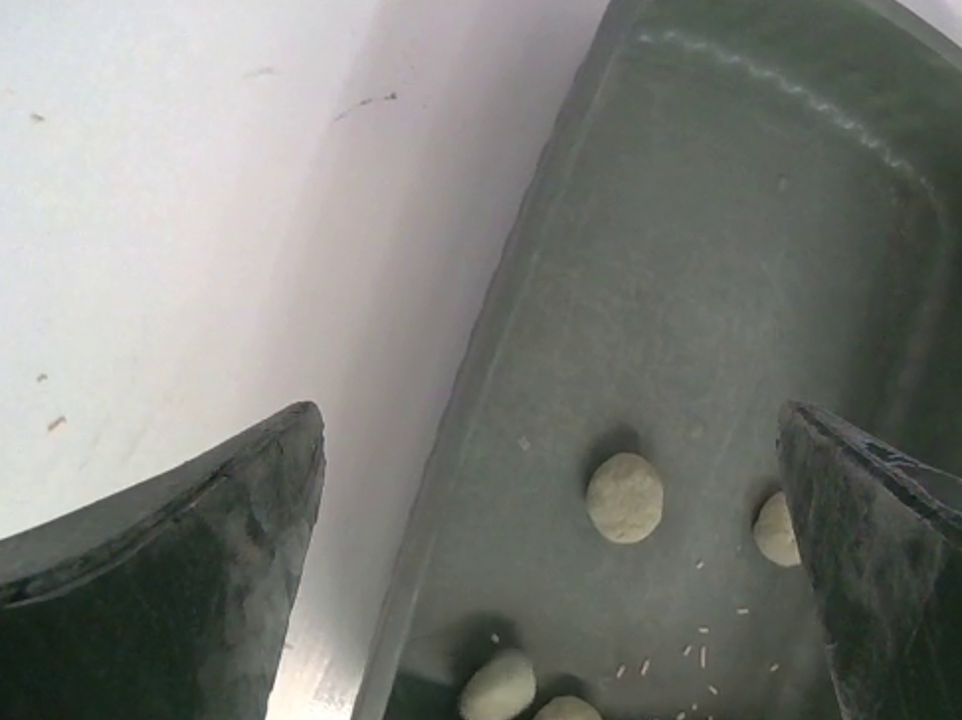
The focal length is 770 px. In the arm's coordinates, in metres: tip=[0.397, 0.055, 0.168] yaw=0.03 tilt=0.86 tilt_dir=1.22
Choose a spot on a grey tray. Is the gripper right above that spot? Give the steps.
Grey tray: at (788, 200)
Spot straight below the gripper: (392, 341)
Error right in the image: about 0.181 m
Error up in the image: about 0.055 m
Image right, in the arm's axes = (cos(yaw), sin(yaw)) = (cos(0.03), sin(0.03)) = (1.000, 0.030)
Image up, in the arm's axes = (-sin(yaw), cos(yaw)) = (-0.030, 1.000)
Move = error right * image right + error up * image up = 0.181 * (1.000, 0.030) + 0.055 * (-0.030, 1.000) = (0.179, 0.060) m
Target = tip + move = (0.397, 0.055) + (0.179, 0.060) = (0.576, 0.115) m
Distance to move = sqrt(0.179^2 + 0.060^2) = 0.189 m
Lined up (within 0.02 m)? 0.189 >= 0.02, so no
